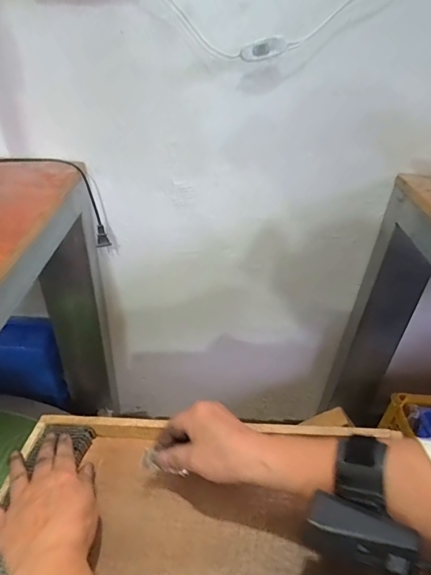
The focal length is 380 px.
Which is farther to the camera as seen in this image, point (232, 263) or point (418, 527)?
point (232, 263)

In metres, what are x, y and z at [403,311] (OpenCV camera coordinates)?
(0.399, 0.051, 0.814)

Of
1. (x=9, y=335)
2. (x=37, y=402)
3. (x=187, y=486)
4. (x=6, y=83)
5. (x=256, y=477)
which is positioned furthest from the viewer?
(x=37, y=402)

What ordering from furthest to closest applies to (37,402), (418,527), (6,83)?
(37,402) → (6,83) → (418,527)

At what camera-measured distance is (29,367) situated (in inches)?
31.72

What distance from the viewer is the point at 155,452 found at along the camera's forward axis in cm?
37.4

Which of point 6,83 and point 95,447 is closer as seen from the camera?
point 95,447

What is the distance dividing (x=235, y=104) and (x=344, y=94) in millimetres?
164

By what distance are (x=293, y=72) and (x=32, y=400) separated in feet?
2.707

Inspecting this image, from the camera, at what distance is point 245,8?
50.4 cm

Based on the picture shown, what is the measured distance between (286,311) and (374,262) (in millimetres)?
203

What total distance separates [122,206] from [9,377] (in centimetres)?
46.8

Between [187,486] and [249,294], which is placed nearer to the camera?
[187,486]

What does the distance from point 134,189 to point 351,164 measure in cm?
36.1

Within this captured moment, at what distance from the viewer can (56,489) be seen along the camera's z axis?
33.8 centimetres

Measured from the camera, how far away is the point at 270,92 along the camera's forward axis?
21.88 inches

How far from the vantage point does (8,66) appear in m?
0.553

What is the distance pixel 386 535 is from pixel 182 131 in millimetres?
566

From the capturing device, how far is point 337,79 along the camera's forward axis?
1.616 ft

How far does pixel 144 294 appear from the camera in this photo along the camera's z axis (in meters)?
0.780

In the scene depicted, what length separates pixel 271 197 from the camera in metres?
0.685

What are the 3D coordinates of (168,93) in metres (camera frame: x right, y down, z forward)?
(-0.069, -0.287, 0.568)

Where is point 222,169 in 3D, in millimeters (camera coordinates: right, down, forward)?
(12, -201, 654)
